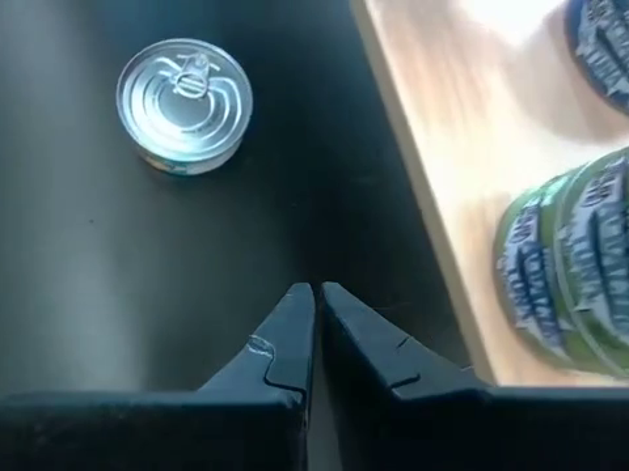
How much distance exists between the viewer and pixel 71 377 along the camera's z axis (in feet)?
0.825

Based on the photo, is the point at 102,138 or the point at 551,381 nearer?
the point at 551,381

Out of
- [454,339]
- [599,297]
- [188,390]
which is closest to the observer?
[599,297]

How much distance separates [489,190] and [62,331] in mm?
255

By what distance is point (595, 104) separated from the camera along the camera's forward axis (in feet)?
0.701

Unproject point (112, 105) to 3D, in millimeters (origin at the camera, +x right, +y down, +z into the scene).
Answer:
(-143, -92, 288)

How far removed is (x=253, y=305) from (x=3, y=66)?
23.7 cm

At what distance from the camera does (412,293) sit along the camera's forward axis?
0.327 m

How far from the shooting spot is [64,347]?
9.97 inches

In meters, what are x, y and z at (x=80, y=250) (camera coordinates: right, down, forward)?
(-0.153, 0.010, 0.266)

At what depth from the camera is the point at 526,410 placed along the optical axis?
3.6cm

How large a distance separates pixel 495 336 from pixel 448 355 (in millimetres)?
163

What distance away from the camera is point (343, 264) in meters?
0.316

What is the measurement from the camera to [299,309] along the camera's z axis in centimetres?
8.7

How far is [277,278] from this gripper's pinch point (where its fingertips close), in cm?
19.3

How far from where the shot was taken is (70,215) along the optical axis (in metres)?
0.267

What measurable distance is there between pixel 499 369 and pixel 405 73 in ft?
0.420

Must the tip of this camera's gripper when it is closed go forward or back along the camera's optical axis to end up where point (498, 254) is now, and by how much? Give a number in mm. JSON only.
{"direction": "forward", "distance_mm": 68}

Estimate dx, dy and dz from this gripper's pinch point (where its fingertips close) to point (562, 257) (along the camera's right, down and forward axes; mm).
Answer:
(79, -11, 36)

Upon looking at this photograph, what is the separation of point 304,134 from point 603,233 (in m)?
0.229

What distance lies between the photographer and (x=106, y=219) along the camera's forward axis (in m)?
0.274

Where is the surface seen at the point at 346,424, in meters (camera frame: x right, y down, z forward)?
(0.006, 0.037, 0.082)

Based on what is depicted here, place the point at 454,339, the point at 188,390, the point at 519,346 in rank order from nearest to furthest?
the point at 519,346, the point at 188,390, the point at 454,339

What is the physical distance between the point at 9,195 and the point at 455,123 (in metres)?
0.268

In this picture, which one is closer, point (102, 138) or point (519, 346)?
point (519, 346)

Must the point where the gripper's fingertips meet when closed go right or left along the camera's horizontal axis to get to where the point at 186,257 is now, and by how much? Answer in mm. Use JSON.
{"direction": "left", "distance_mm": 90}
